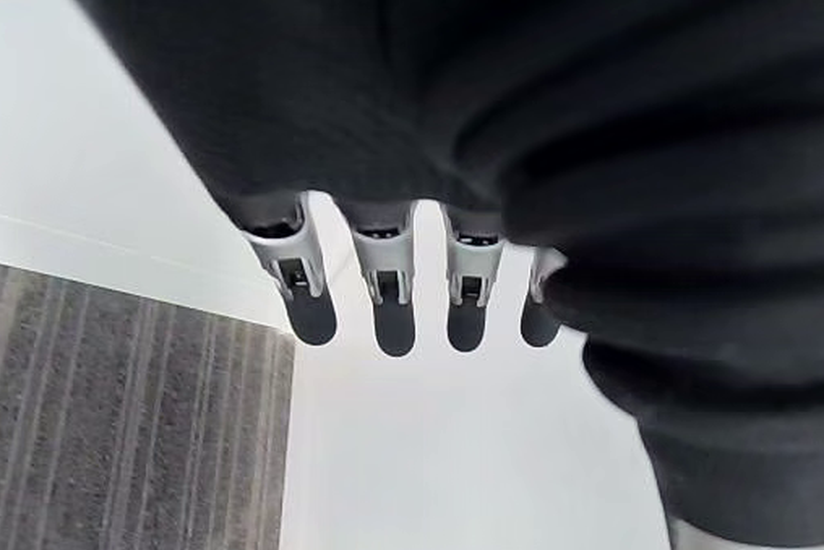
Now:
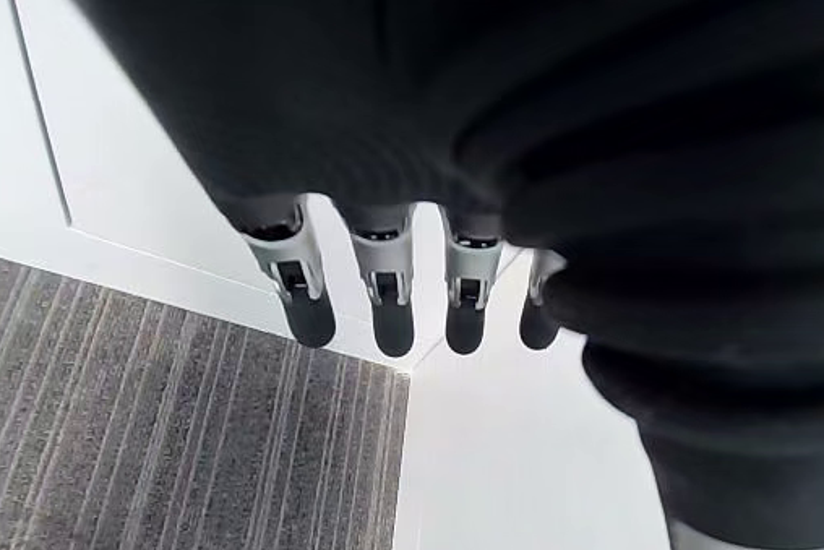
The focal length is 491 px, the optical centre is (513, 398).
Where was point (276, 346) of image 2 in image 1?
[126, 305]
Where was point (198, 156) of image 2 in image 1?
on the gripper
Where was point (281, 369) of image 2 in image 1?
[134, 332]
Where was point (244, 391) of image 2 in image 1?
[88, 360]
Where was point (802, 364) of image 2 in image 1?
on the gripper
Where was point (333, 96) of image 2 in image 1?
on the gripper
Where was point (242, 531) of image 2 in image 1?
[96, 519]
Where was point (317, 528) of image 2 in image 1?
[189, 508]
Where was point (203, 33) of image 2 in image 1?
on the gripper
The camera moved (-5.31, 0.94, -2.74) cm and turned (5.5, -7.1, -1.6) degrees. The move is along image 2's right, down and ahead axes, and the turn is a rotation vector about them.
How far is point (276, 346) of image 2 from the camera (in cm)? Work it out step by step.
Same point in image 1: (126, 305)
Lens distortion: small
Corrected for the turn = (126, 305) rotated by (-5.5, 7.1, 1.6) degrees = (222, 350)
Disparity in x = 222 − 276 = -54 px
Pixels from centre = 222 − 513 = -291 px
Depth = (focal length × move right − pixels from centre × move ahead) ÷ disparity = (491 × (-5.31) − (-291) × (-2.74)) ÷ (-54) = (-2607.21 − 797.34) ÷ (-54) = -3404.55 ÷ (-54) = 63.0 cm
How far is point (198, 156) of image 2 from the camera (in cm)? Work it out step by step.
Same point in image 1: it moves with the camera, so can't triangulate
Depth ≈ 7.8 cm
